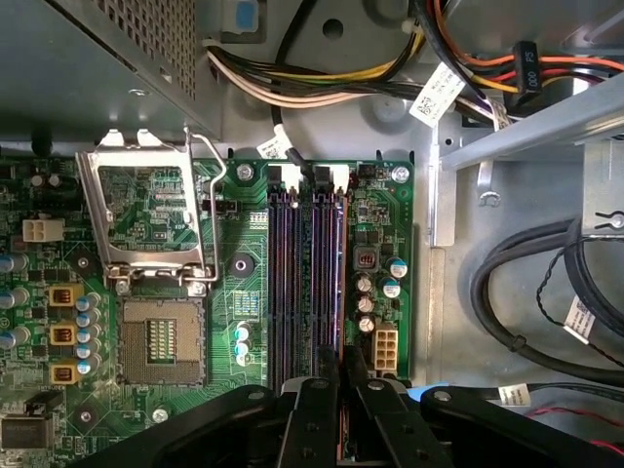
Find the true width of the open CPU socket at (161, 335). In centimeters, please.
I'd put it at 3.9 cm.
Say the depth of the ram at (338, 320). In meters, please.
Approximately 0.170 m.
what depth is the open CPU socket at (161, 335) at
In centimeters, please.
It's roughly 18.2 cm from the lens.
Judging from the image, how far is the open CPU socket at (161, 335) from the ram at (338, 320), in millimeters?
Just about 85 mm.
